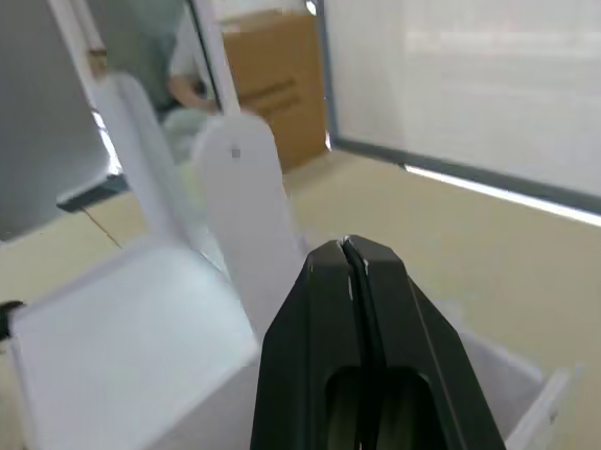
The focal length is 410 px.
> how far away is the spot at x=222, y=249 from the camera in this shot
I need it in metres. Reply in plain English.
The depth is 0.17 m.
> Which object lies further away from the lens, the spot at x=597, y=208 or the spot at x=118, y=134? Reply in plain English.
The spot at x=597, y=208 is further.
> Let me know the depth of the spot at x=186, y=266. I need it in metres. Reply in plain English.
Maybe 0.29 m.
> Camera-to-spot at x=426, y=307 range? I need it in metres. Reply in plain English.
About 0.07 m.
